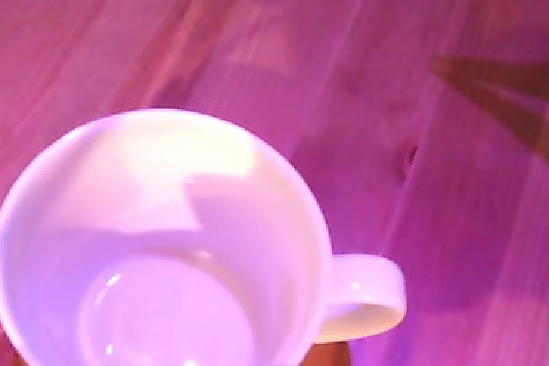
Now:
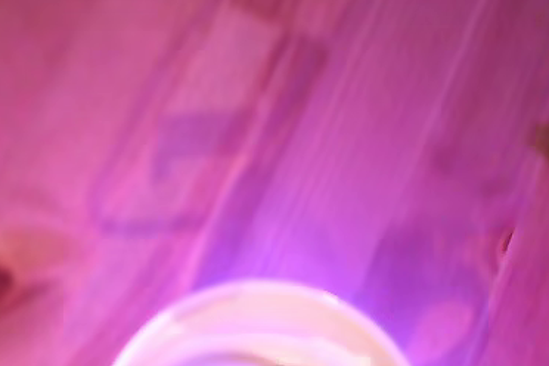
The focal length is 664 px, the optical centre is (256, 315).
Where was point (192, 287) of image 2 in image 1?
hidden
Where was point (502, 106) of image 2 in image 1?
[403, 38]
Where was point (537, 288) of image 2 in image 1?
[442, 195]
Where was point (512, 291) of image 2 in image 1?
[419, 197]
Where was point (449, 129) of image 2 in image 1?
[356, 56]
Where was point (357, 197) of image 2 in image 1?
[272, 113]
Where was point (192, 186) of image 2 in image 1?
[113, 101]
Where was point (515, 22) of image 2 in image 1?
out of view
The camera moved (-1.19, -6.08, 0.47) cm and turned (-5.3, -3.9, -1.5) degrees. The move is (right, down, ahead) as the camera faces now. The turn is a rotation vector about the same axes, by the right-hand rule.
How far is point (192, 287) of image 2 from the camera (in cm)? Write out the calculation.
Match in image 1: hidden, so can't triangulate
Estimated depth ≈ 24.5 cm
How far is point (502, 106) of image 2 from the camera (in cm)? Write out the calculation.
Match in image 1: (403, 38)
Lens distortion: small
Corrected for the turn = (403, 38) rotated by (5.3, 3.9, 1.5) degrees = (468, -38)
Shift in y = -38 - 106 = -144 px
Pixels from centre = -38 - 315 = -353 px
Depth = (focal length * move down - pixels from centre * move ahead) / shift = (664 * (-6.08) - (-353) * 0.47) / (-144) = (-4037.12 - (-165.91)) / (-144) = -3871.21 / (-144) = 26.9 cm
